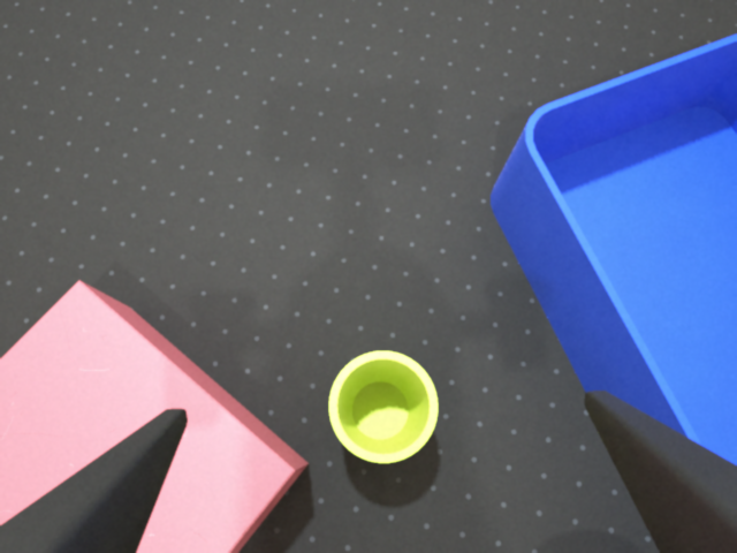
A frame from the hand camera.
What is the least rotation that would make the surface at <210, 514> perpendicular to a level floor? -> 90 deg
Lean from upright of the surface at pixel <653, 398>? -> 0 deg
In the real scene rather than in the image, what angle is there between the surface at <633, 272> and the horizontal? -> 0 deg
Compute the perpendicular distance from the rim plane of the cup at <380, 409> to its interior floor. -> 5.1 centimetres
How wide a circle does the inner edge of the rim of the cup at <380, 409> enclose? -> 4.1 centimetres
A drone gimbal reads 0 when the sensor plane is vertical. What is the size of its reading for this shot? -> 74 deg
